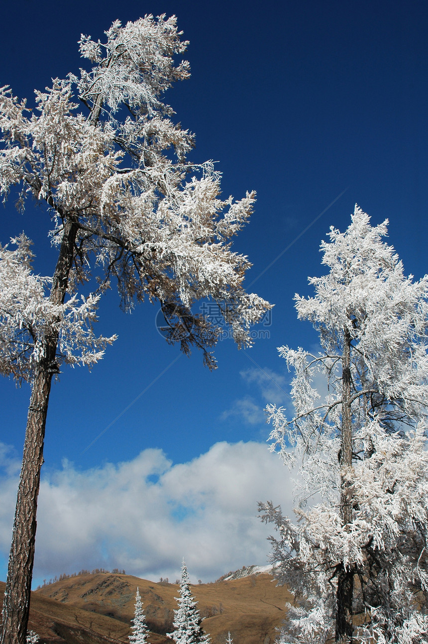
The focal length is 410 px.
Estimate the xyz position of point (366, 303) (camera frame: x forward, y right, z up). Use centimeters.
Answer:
(977, 363, 45)

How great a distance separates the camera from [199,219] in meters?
7.52

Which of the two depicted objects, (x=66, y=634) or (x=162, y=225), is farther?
(x=66, y=634)

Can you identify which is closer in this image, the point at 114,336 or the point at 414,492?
the point at 114,336

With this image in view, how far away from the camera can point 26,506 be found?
560 cm

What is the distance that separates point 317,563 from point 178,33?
12170 millimetres

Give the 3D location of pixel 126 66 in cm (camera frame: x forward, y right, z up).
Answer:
(896, -192, 560)

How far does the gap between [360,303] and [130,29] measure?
26.3 feet

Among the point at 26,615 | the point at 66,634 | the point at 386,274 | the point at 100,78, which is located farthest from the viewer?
the point at 66,634

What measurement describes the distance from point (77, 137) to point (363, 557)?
9.08 m

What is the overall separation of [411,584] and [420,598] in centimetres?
133

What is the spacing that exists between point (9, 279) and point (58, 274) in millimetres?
1319

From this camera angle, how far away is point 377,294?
952 centimetres

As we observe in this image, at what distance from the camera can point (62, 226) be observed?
7730mm

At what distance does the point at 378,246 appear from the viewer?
1091 centimetres

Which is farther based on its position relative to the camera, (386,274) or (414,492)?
(386,274)

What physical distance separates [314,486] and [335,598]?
267 centimetres

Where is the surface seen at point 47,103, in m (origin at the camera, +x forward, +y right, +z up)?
(5.95, -2.42, 3.18)

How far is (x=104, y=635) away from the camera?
5516 cm

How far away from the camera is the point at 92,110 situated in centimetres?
862

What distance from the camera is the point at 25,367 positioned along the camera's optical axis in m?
6.73

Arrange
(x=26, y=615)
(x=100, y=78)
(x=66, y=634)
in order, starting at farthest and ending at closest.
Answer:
(x=66, y=634) > (x=100, y=78) > (x=26, y=615)

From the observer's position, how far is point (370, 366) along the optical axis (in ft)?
32.1
